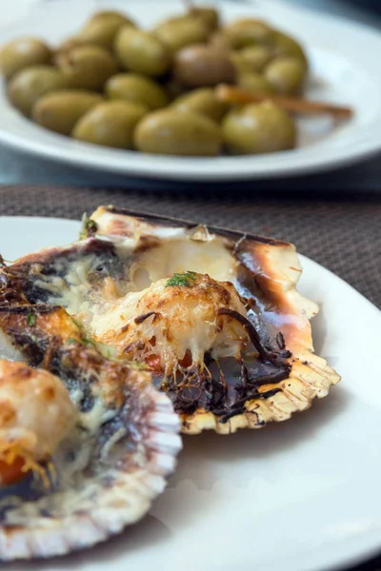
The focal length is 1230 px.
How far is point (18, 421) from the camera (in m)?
0.242
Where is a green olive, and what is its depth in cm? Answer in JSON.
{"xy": [178, 134], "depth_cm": 39.2}
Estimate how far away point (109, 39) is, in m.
0.445
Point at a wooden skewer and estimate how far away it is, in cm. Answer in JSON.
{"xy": [282, 102], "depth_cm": 43.0}
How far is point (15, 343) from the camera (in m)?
0.264
